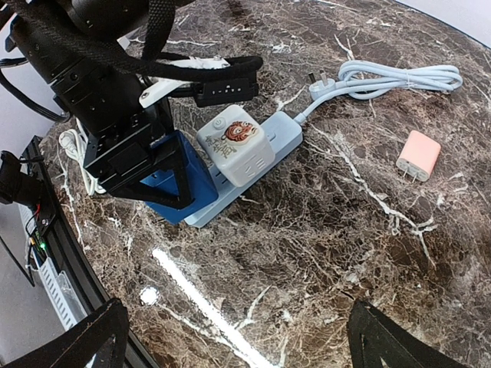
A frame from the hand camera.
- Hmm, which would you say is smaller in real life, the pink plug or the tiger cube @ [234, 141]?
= pink plug
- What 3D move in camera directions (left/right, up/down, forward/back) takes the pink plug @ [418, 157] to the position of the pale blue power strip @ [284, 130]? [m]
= 0.143 left, then 0.033 up, then 0.059 forward
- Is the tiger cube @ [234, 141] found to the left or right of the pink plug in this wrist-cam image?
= left
